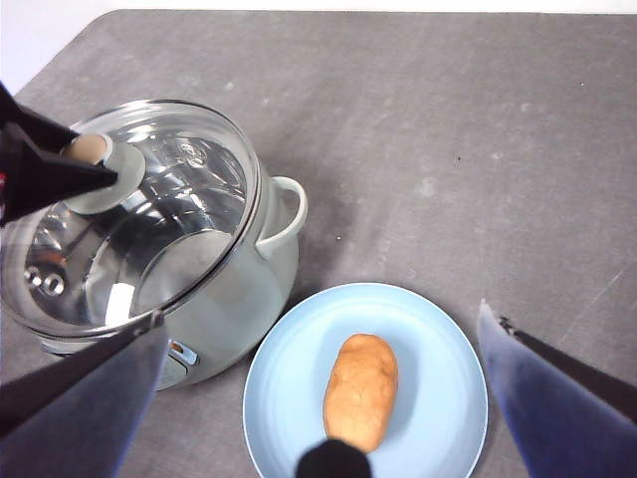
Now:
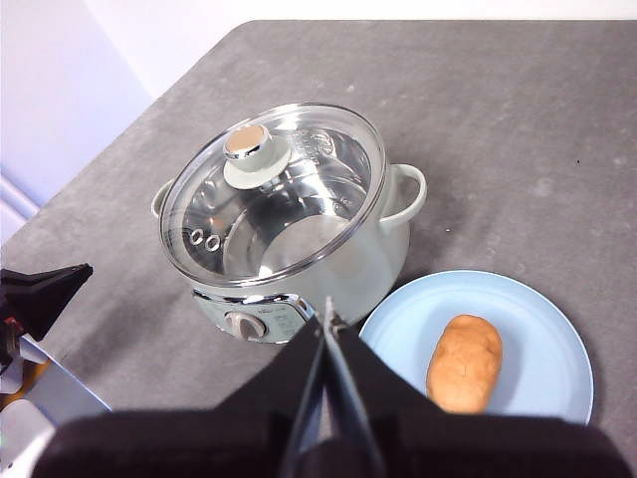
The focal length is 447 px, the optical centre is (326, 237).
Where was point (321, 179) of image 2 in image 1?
[197, 192]
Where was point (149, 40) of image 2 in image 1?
[0, 34]
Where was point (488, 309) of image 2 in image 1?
[382, 321]
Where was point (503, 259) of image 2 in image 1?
[394, 265]
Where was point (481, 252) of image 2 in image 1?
[372, 259]
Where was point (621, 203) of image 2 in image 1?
[501, 199]
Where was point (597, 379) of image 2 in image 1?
[491, 384]
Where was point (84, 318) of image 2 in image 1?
out of view
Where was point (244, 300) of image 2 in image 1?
hidden
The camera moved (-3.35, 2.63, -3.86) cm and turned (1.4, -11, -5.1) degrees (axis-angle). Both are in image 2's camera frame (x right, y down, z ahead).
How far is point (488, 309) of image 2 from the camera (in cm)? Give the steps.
Same point in image 1: (382, 321)
Lens distortion: small
Without the rotation = (382, 321) rotated by (-1.4, 11, 5.1) degrees = (464, 345)
Disparity in y = 345 - 309 = 36 px
Pixels from centre = 345 - 237 = 108 px
Depth = (focal length × move down - pixels from centre × move ahead) / disparity = (447 × 2.63 - 108 × (-3.86)) / 36 = (1175.61 - (-416.88)) / 36 = 1592.49 / 36 = 44.2 cm
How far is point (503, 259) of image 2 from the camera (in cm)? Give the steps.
Same point in image 1: (394, 265)
Lens distortion: small
Without the rotation = (394, 265) rotated by (-1.4, 11, 5.1) degrees = (482, 288)
Disparity in y = 288 - 259 = 29 px
Pixels from centre = 288 - 237 = 51 px
Depth = (focal length × move down - pixels from centre × move ahead) / disparity = (447 × 2.63 - 51 × (-3.86)) / 29 = (1175.61 - (-196.86)) / 29 = 1372.47 / 29 = 47.3 cm
